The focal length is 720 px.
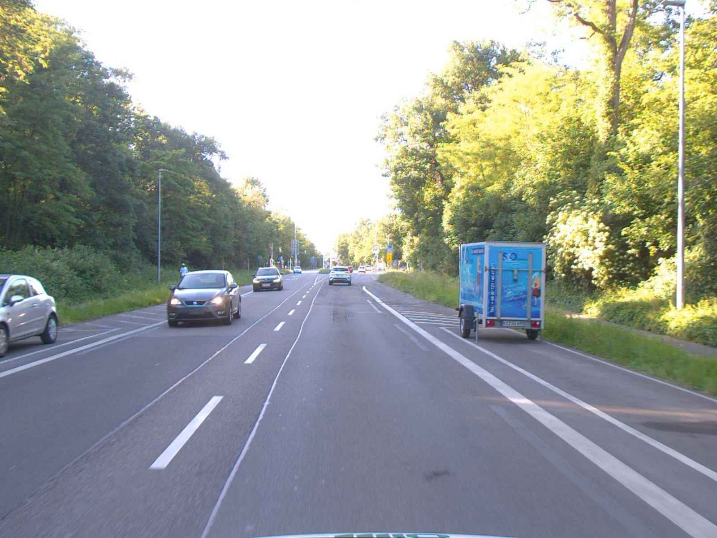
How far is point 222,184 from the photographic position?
3096 inches

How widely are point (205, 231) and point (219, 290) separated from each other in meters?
51.5

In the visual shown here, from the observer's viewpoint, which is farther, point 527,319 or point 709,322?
point 709,322

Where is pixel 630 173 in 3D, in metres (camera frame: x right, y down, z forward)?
(9.89, -3.31, 26.38)

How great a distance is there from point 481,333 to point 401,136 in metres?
54.2

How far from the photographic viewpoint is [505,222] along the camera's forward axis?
39168 millimetres

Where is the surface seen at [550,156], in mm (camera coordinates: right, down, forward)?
(9551, -5346, 36015)

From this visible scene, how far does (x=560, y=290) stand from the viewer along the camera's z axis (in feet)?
96.1

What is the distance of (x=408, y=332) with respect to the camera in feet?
56.4

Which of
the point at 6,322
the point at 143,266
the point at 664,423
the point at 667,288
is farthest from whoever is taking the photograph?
the point at 143,266

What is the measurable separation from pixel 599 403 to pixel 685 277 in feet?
51.1

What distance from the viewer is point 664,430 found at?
23.1 feet

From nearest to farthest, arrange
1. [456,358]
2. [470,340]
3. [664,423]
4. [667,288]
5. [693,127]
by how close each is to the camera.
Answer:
[664,423] < [456,358] < [470,340] < [693,127] < [667,288]

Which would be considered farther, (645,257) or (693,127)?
(645,257)

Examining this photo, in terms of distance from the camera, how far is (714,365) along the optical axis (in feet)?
38.0

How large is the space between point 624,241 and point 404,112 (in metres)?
40.8

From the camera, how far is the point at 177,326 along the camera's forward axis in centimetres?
1937

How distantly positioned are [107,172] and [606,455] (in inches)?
1834

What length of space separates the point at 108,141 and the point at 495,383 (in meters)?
44.1

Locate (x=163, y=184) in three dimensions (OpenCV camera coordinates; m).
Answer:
(-18.09, -7.51, 66.82)

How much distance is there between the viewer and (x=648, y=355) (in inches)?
483

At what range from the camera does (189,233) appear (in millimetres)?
68982

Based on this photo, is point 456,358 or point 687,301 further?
point 687,301
